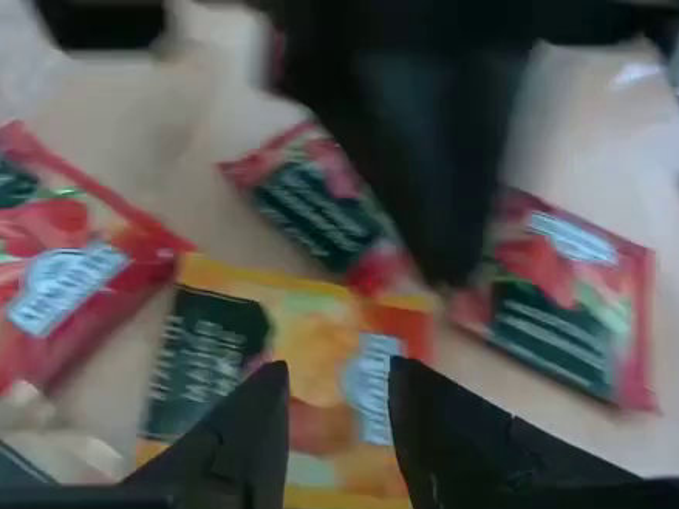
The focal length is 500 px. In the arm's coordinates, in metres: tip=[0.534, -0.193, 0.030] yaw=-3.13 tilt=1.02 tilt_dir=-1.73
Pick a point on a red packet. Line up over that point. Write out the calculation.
Red packet: pixel (563, 302)
Where the gripper would land: (306, 409)
Gap right in the picture ≈ 0.086 m
Gap up in the picture ≈ 0.042 m
Picture right, in the arm's axes = (cos(yaw), sin(yaw)) = (cos(-3.13), sin(-3.13)) = (-1.000, -0.012)
Picture up, in the arm's axes = (-sin(yaw), cos(yaw)) = (0.012, -1.000)
Move = gap right × picture right + gap up × picture up = 0.086 × (-1.000, -0.012) + 0.042 × (0.012, -1.000) = (-0.085, -0.043) m
Target = tip + move = (0.534, -0.193) + (-0.085, -0.043) = (0.449, -0.236) m
Length of the move = √((-0.085)² + (-0.043)²) = 0.095 m
Lined up before moving (within 0.02 m)? 0.095 ≥ 0.02, so no
